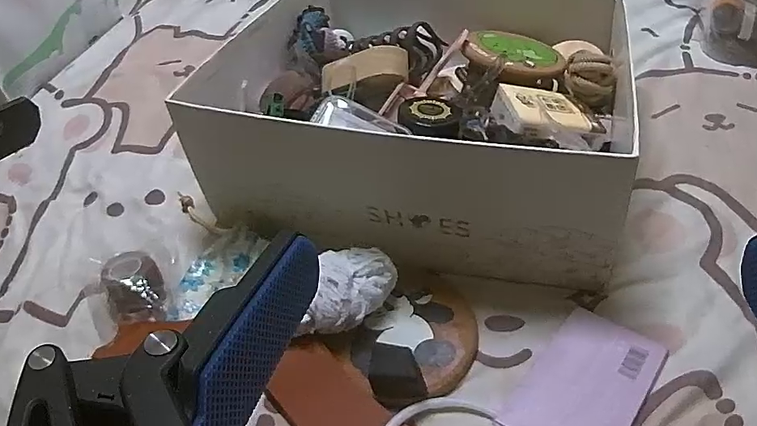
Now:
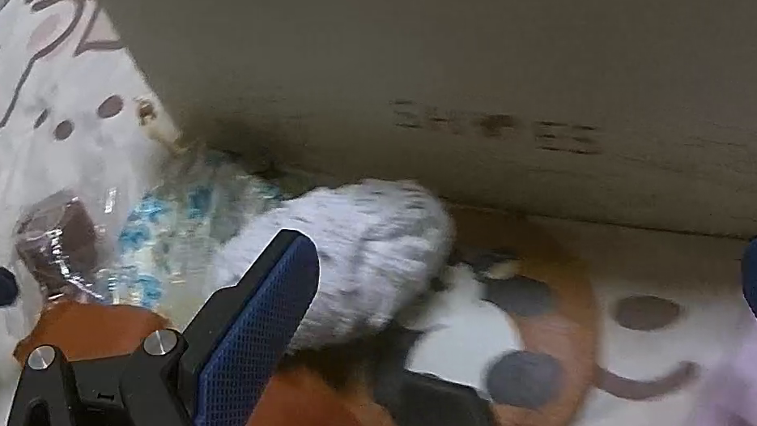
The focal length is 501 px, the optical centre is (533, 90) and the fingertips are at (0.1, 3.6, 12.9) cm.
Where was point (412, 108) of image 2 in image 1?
[376, 211]
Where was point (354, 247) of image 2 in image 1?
[347, 279]
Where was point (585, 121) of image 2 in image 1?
[463, 220]
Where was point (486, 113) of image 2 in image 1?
[414, 214]
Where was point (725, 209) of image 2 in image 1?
[546, 269]
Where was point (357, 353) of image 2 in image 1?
[346, 337]
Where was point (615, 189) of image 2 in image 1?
[483, 256]
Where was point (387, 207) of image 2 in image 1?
[364, 261]
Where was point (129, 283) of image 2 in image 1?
[188, 310]
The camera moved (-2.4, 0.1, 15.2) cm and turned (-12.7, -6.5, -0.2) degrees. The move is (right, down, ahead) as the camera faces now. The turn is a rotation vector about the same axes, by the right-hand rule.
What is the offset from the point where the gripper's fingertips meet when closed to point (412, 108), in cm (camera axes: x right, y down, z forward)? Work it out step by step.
Same point in image 1: (376, 211)
Lens distortion: too large to triangulate
Depth ≈ 15.3 cm
Right of the camera = (x - centre x) × depth / focal length = (412 - 533) × 15.3 / 501 = -3.7 cm
Down from the camera = (y - centre y) × depth / focal length = (108 - 90) × 15.3 / 501 = 0.5 cm
From the fingertips = (right, down, depth) - fingertips = (-3.7, 0.5, 15.3) - (0.1, 3.6, 12.9) = (-3.8, -3.1, 2.4) cm
Would the fingertips close on that exact spot? no
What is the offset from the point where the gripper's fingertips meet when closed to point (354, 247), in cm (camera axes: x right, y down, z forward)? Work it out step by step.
Same point in image 1: (347, 279)
Lens distortion: too large to triangulate
Depth ≈ 13.7 cm
Right of the camera ≈ -5.3 cm
Down from the camera ≈ 4.7 cm
From the fingertips = (right, down, depth) - fingertips = (-5.3, 4.7, 13.7) - (0.1, 3.6, 12.9) = (-5.4, 1.1, 0.8) cm
Would the fingertips close on that exact spot? no
